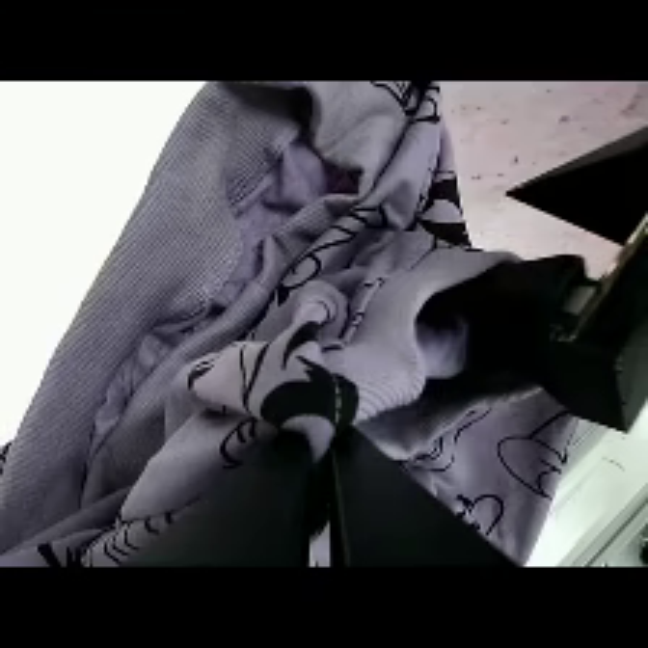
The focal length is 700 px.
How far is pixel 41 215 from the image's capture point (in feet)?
0.981

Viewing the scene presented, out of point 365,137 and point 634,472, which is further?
point 634,472

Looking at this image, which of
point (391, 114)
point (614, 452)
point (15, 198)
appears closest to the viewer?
point (15, 198)

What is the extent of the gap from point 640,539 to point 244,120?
460mm

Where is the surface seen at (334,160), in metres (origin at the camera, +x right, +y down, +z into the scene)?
(0.016, -0.090, 0.358)

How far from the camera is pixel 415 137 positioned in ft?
1.197

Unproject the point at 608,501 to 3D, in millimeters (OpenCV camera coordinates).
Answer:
(238, 129, 539)

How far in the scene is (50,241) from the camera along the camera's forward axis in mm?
303

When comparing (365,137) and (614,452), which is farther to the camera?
(614,452)

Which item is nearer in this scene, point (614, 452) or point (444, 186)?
point (444, 186)

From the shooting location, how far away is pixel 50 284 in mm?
306

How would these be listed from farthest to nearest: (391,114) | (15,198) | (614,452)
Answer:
(614,452) > (391,114) > (15,198)

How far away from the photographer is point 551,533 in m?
0.510

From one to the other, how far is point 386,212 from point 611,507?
13.23 inches

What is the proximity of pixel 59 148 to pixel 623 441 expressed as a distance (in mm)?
451

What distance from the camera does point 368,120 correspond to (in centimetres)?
36.2

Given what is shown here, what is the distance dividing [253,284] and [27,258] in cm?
10.4

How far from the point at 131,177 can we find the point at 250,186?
0.062 m

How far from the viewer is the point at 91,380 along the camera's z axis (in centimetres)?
30.7

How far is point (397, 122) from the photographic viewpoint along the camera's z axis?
0.369 m

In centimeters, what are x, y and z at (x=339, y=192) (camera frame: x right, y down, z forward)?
(2.0, -7.5, 36.4)

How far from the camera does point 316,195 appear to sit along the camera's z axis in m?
0.362

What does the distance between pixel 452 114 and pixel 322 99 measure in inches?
3.75
